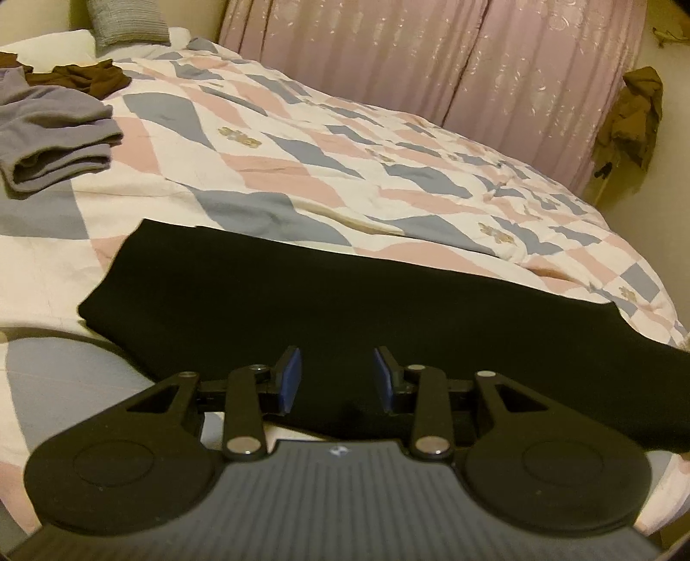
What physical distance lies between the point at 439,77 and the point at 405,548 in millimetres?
1967

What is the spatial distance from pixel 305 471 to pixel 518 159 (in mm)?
2160

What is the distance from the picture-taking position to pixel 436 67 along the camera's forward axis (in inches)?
58.48

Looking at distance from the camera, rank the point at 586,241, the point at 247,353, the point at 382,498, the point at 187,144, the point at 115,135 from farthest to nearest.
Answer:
1. the point at 586,241
2. the point at 187,144
3. the point at 115,135
4. the point at 247,353
5. the point at 382,498

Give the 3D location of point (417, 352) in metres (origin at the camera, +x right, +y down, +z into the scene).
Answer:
(0.059, 0.057, 0.234)

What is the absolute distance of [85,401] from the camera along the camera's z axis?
0.13m

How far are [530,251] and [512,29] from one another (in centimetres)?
167.5

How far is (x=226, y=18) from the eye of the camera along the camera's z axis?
53.03 inches

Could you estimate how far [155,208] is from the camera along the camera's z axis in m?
0.28

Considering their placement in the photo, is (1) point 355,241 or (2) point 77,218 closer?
(2) point 77,218

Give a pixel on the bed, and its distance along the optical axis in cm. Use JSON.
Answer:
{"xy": [268, 172], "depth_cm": 44.4}

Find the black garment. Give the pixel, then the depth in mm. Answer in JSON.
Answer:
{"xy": [327, 297], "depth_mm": 252}

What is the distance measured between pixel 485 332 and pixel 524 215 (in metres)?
0.56

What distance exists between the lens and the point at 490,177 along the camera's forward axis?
84.7cm

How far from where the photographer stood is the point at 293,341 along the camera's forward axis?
0.22 m

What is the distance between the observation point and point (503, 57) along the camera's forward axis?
1.37 metres

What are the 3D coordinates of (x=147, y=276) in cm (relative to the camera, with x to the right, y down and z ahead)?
(-14.2, 0.0, 20.8)

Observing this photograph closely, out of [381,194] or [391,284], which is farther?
[381,194]

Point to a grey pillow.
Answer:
(129, 21)

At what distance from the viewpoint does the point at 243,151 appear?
1.536 ft
